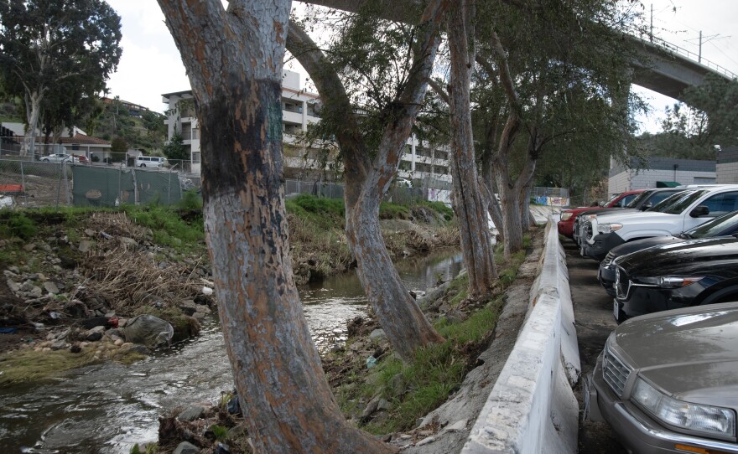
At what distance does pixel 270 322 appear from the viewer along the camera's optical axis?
11.1 feet

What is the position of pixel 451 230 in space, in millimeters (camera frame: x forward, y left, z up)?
(36156, -5385, -246)

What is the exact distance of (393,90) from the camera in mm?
8086

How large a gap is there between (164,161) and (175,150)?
262 inches

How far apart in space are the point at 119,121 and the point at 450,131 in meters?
77.7

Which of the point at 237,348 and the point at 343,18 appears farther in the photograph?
the point at 343,18

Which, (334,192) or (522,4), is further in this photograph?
(334,192)

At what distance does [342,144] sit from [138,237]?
1302 cm

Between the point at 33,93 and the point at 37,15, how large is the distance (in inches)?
217

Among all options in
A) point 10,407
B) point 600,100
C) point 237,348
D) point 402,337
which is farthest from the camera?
point 600,100

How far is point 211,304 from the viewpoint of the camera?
16.1 metres

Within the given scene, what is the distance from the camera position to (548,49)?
36.9ft

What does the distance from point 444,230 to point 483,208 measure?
26.0 metres

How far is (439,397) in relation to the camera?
5.50 metres

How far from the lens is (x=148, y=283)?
15094mm

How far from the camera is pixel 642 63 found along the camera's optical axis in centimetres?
1283

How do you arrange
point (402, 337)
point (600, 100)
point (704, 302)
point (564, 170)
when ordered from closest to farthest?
point (704, 302)
point (402, 337)
point (600, 100)
point (564, 170)

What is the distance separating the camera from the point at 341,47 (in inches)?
337

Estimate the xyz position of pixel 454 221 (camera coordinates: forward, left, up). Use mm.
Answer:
(40812, -6325, 401)

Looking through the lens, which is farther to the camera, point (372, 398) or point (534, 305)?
point (372, 398)

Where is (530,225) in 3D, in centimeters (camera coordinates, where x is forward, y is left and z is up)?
(3075, -895, 7)

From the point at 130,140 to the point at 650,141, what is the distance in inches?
2385

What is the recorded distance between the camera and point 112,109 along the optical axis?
74688 mm
